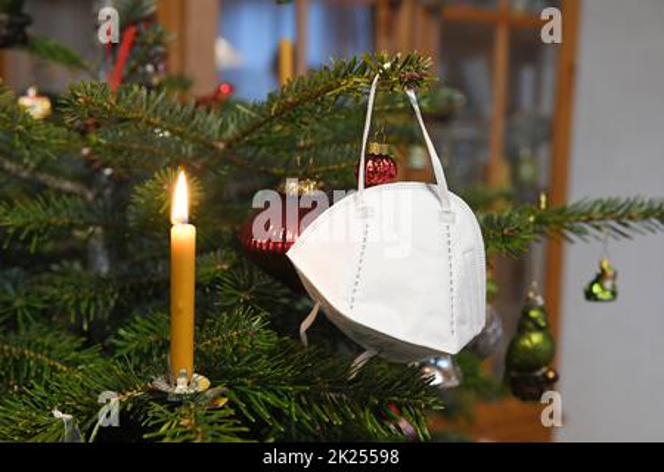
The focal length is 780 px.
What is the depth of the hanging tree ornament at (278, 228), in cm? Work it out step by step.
Edge pixels: (312, 181), (281, 282)
Physical size ≈ 6.3 cm
Apparent size = √((312 - 281)² + (282 - 181)²) = 106 px
Distance from the camera = focal length · physical size / apparent size = 780 · 6.3 / 106 = 46.4 cm
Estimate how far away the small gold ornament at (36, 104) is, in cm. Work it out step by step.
Edge pixels: (25, 91), (49, 114)
Physical size ≈ 2.7 cm
Apparent size = √((49 - 25)² + (114 - 91)²) = 33 px
Distance from the camera = focal length · physical size / apparent size = 780 · 2.7 / 33 = 63.8 cm
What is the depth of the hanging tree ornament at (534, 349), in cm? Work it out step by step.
Edge pixels: (532, 283), (532, 401)
Physical size ≈ 10.0 cm
Apparent size = 401 - 283 = 118 px
Distance from the camera = focal length · physical size / apparent size = 780 · 10.0 / 118 = 66.1 cm
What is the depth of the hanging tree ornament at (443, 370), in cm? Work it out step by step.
Edge pixels: (422, 372), (460, 372)
Physical size ≈ 3.0 cm
Apparent size = 460 - 422 = 38 px
Distance from the camera = focal length · physical size / apparent size = 780 · 3.0 / 38 = 61.6 cm
